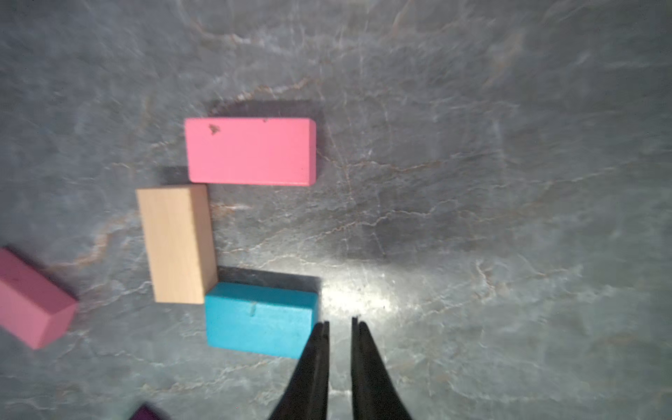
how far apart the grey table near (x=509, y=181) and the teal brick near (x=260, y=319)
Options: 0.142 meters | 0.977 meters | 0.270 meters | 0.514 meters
0.142 meters

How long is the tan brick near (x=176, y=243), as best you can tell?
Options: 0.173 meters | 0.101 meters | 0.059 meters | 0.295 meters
0.059 meters

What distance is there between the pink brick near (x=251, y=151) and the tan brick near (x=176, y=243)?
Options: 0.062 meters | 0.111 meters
0.062 meters

